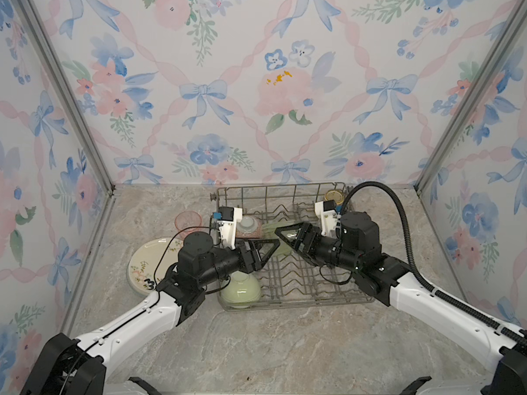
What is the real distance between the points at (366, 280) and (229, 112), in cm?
68.6
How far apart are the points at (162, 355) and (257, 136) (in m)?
0.73
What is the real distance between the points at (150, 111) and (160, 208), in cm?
33.0
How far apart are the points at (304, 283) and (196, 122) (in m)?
0.61
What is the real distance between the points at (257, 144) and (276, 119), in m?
0.11
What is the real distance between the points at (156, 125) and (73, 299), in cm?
60.1
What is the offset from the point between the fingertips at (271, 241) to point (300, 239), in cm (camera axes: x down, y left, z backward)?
-0.8, -5.6, 6.4
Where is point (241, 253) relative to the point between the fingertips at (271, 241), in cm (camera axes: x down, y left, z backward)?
2.1, 6.8, 8.5
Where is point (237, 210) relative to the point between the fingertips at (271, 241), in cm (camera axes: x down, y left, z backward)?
-7.0, 7.6, 5.2
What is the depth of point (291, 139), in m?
1.11
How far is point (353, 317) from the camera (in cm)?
91.3
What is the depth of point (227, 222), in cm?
69.6
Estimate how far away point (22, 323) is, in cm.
78.8
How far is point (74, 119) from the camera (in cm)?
99.8
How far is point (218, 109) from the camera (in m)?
1.02
